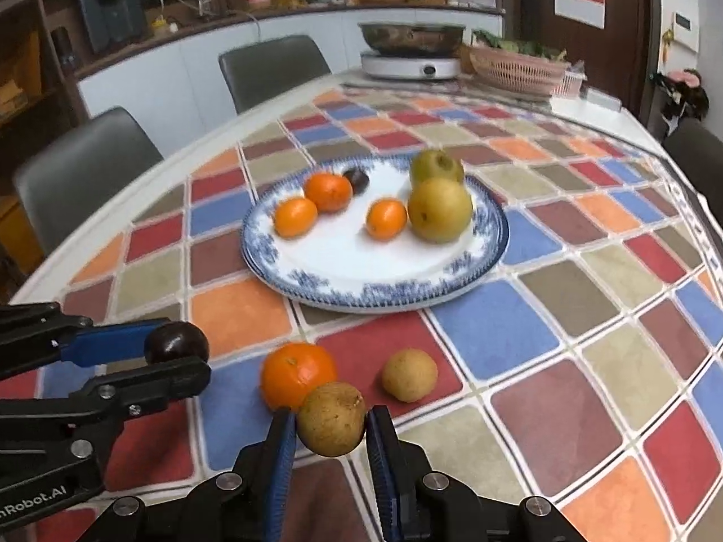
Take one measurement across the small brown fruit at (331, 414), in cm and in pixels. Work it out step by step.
Actual span ≈ 2.7 cm
Edges: (324, 456), (337, 382)
Apparent span = √((337 - 324)² + (456 - 382)²) = 75 px
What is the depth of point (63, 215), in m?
0.605
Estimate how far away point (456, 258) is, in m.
0.230
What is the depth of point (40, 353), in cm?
11.6
